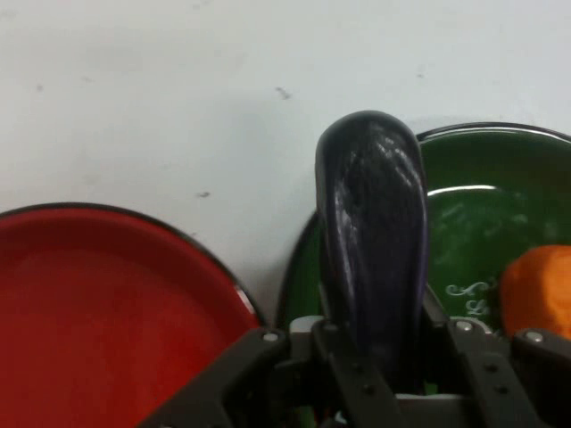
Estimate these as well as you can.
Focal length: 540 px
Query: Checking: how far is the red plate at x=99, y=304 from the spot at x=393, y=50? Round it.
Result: Best guess: 23 cm.
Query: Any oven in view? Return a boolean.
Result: false
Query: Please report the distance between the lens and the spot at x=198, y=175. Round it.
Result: 33 cm, roughly.
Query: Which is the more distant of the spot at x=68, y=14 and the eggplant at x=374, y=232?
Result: My answer is the spot at x=68, y=14.
